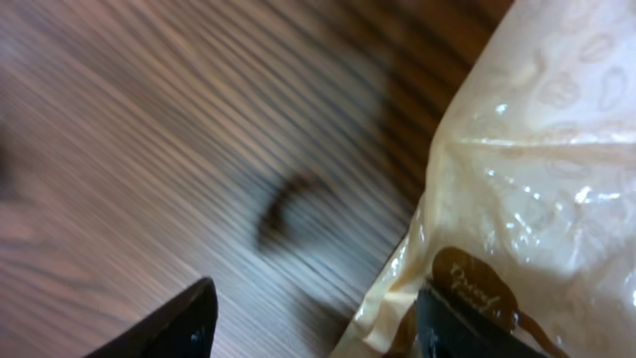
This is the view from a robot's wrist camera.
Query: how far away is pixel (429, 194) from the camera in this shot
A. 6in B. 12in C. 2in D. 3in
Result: D
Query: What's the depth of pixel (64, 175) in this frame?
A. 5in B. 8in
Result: A
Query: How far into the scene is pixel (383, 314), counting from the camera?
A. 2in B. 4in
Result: B
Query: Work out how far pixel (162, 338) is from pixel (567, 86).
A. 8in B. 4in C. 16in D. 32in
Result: B
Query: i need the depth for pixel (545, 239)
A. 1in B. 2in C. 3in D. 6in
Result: C
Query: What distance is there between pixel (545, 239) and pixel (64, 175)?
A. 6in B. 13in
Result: A
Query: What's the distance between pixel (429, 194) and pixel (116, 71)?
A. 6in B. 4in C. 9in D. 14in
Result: B
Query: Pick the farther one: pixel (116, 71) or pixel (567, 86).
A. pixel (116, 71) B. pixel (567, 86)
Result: A
